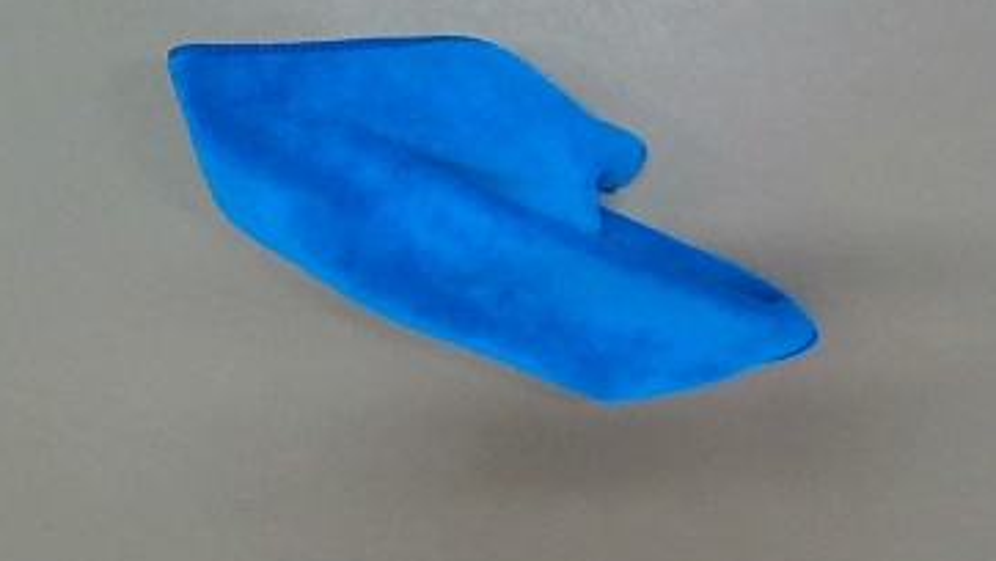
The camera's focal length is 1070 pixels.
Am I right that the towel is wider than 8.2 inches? No.
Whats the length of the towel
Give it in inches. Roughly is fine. 12 inches.
